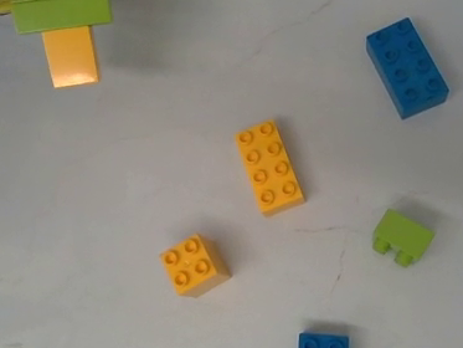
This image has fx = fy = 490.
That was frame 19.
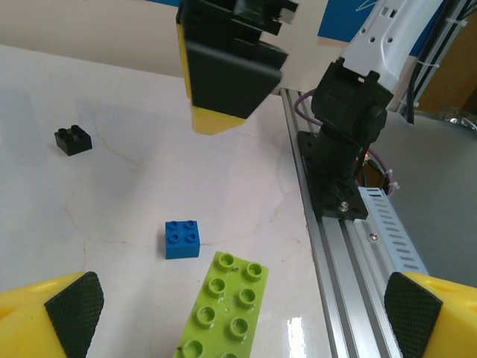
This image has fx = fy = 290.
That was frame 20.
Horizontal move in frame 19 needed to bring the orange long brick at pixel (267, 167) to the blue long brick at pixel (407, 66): right.
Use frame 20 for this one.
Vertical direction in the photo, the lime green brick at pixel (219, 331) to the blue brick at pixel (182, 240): up.
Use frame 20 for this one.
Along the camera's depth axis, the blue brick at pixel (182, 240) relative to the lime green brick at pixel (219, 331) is farther.
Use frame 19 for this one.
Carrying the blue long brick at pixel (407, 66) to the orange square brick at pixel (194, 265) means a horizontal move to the left in the frame.
